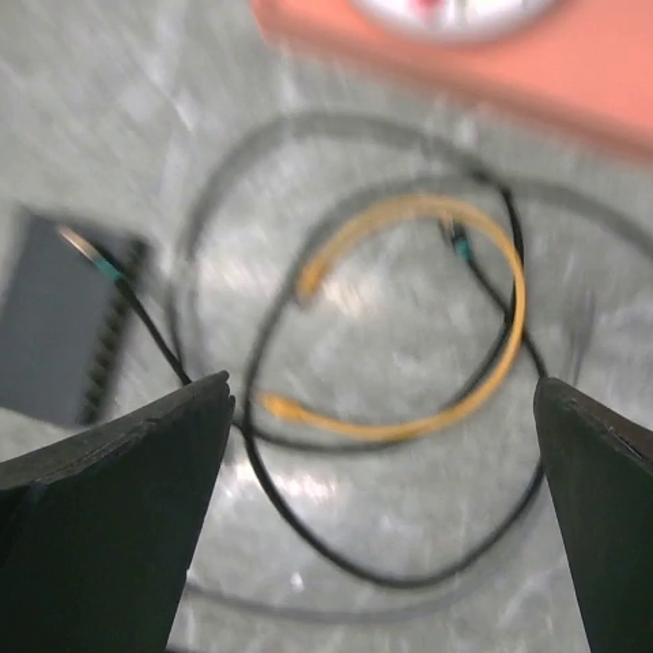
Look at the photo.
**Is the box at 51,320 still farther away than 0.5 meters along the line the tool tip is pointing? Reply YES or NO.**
NO

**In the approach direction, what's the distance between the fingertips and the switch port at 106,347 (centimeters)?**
Approximately 17.2 centimeters

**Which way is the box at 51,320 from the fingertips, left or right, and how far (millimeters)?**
Left by 268 millimeters

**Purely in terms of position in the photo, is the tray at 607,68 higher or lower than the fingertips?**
Higher

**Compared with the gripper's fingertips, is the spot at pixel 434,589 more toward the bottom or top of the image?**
Bottom

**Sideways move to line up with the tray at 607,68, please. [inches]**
Right by 6.0 inches

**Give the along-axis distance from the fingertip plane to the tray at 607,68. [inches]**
Approximately 12.1 inches

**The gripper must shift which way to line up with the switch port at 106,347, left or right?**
Left

